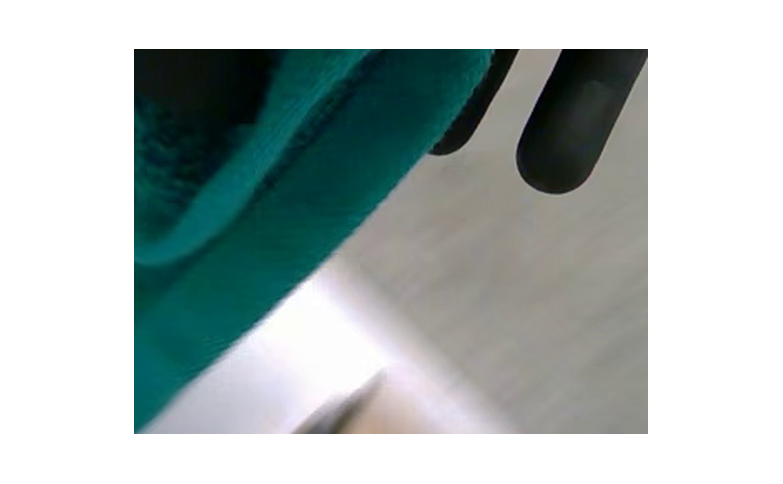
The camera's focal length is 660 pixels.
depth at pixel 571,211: 58.8 cm
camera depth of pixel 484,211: 60.1 cm
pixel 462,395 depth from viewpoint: 66.2 cm
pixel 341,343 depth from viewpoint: 60.1 cm
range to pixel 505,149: 58.0 cm
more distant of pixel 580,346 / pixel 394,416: Pixel 580,346
